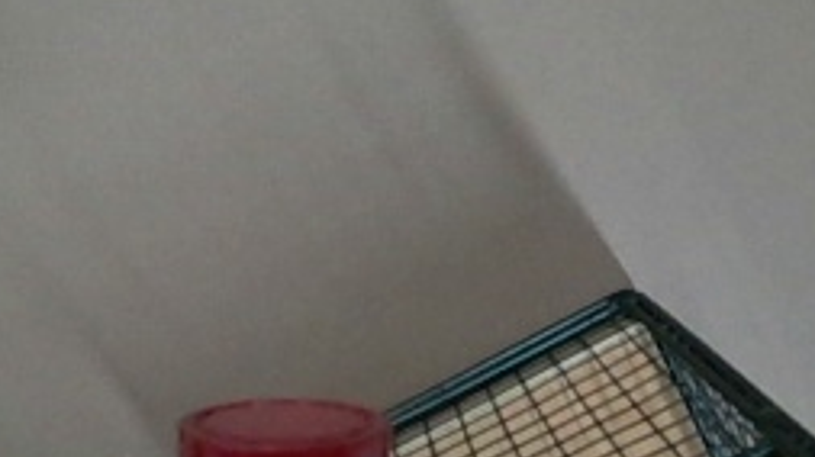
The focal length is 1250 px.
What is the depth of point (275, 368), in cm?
45.2
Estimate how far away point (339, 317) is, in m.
0.448
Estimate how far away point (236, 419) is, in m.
0.140
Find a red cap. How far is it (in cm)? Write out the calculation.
Location: (256, 448)
Opposite edges: (178, 453), (391, 453)
Span in the image = 391 - 178 = 213 px
Real span ≈ 2.3 cm
Distance = focal length × real span / span in the image = 1250 × 2.3 / 213 = 13.5 cm
